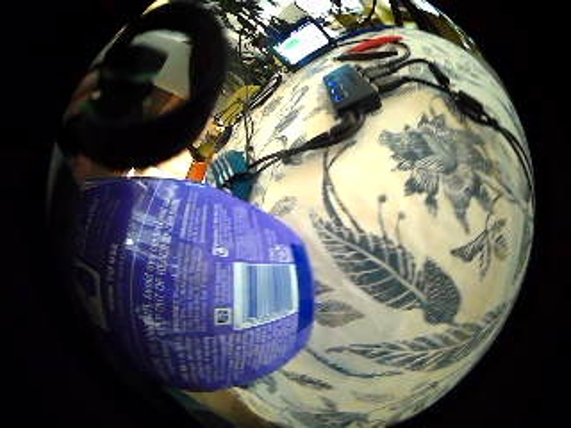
How far is the spot at pixel (275, 125) from where the picture was taken? Answer: Depth: 7.5 in.
I'd like the distance from the camera to the spot at pixel (352, 131). Answer: Its depth is about 3.3 in.
Where along the depth axis is the spot at pixel (334, 234), counting from the camera? Answer: It's 3.1 in away.
depth of the spot at pixel (297, 218) Answer: Maybe 4.1 in.
Is distance camera to the spot at pixel (334, 132) smaller than 2 in? True or false? Answer: False
distance camera the spot at pixel (339, 234) Answer: I'd say 3.0 in.
I'm wondering how far the spot at pixel (352, 131) is from the spot at pixel (339, 234). Answer: Just about 2.9 in.
Camera distance of the spot at pixel (368, 115)? Answer: Depth: 3.2 in.
